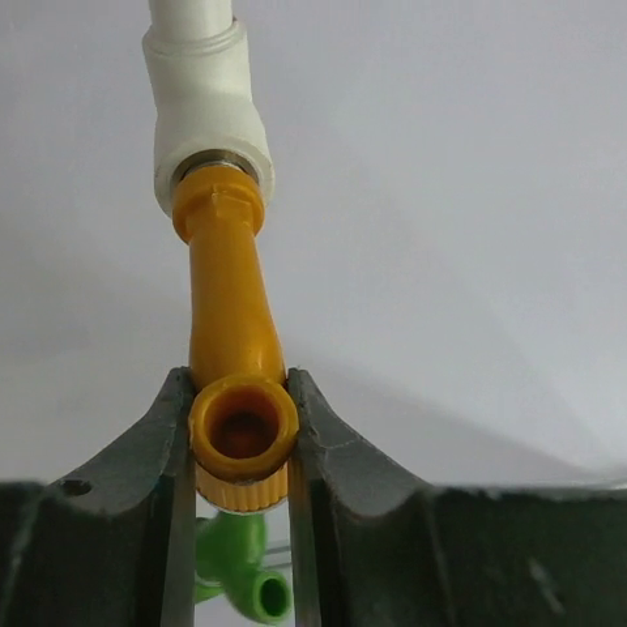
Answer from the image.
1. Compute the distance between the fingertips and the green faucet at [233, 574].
143 millimeters from the fingertips.
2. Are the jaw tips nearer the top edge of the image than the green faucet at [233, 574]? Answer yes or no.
Yes.
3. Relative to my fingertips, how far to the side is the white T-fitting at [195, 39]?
My estimate is 17 millimeters to the left.
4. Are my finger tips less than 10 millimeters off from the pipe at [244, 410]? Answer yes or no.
no
